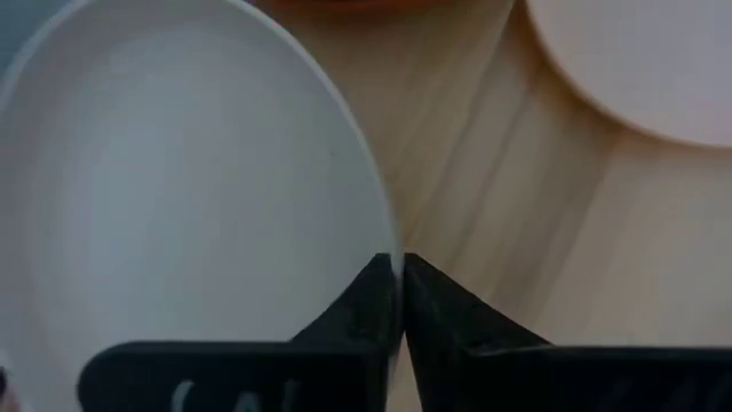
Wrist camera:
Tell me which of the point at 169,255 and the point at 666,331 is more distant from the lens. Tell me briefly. Looks like the point at 666,331.
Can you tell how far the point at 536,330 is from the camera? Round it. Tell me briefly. Approximately 18 centimeters.
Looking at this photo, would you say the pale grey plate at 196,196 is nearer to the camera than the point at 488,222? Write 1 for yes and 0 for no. 1
